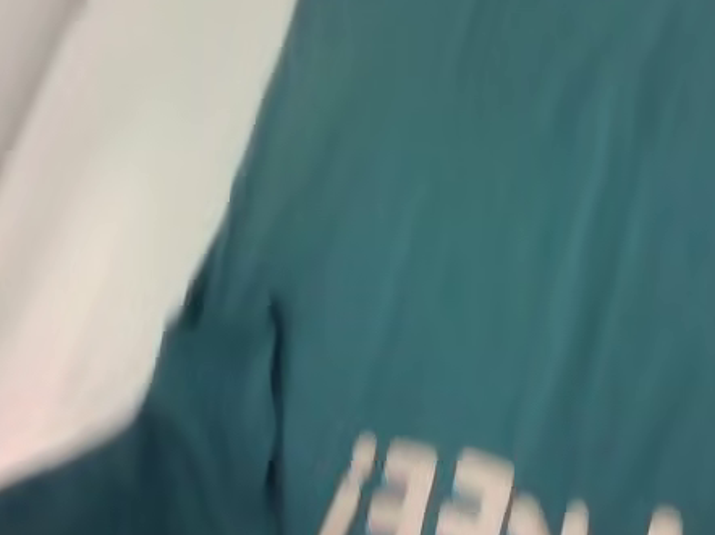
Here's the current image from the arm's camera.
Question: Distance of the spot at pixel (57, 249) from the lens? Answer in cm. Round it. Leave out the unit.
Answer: 75

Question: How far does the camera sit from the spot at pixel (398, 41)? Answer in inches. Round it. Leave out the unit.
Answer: 21

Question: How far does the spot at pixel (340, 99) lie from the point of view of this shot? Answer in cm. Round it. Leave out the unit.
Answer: 54

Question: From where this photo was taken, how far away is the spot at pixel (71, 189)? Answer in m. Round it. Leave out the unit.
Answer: 0.77

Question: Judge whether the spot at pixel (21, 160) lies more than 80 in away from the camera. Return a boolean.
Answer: False

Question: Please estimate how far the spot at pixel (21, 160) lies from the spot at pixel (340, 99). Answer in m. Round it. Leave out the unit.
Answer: 0.42

